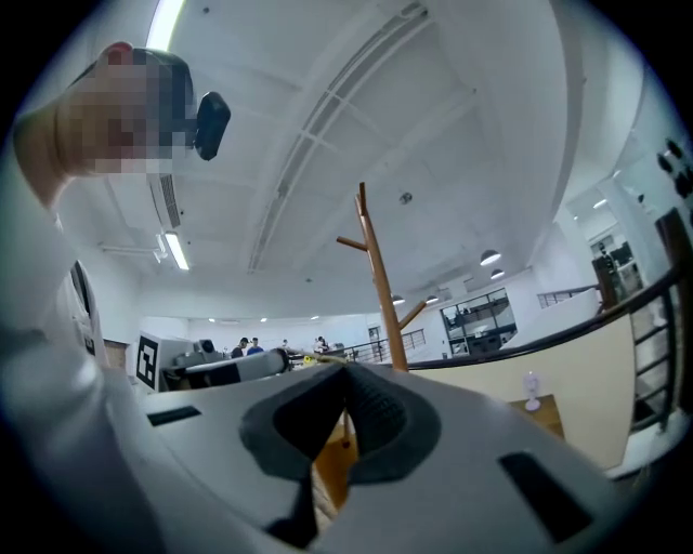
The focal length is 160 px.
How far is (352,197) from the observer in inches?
108.97

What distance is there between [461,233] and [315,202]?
3.853 meters

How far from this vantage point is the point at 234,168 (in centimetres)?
168.7

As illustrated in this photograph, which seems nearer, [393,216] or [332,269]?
[393,216]

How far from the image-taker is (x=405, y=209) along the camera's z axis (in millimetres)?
3136

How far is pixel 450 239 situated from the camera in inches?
161.40

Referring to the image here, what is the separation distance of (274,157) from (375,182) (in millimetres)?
1603

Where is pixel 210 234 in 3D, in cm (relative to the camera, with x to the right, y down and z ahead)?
(-265.9, -86.3, 257.7)

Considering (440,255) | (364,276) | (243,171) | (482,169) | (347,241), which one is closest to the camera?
(347,241)

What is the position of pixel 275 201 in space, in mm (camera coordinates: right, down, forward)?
(-1121, -1199, 2294)

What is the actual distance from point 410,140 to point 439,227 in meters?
2.392

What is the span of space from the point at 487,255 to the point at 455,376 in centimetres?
362.6

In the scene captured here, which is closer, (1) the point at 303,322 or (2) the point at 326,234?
(2) the point at 326,234

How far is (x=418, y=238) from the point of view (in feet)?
13.161

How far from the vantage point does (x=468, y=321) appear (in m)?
5.729

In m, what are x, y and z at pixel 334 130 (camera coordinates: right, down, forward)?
(-0.172, -1.886, 1.655)

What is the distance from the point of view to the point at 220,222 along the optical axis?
95.25 inches

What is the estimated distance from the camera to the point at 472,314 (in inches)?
222.18

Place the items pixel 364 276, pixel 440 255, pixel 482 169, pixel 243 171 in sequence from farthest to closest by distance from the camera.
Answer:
pixel 364 276 → pixel 440 255 → pixel 482 169 → pixel 243 171

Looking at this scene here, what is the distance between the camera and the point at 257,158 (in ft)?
5.522

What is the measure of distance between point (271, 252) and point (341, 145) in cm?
289.3

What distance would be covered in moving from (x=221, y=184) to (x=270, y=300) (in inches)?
123.21

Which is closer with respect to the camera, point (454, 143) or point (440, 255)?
point (454, 143)
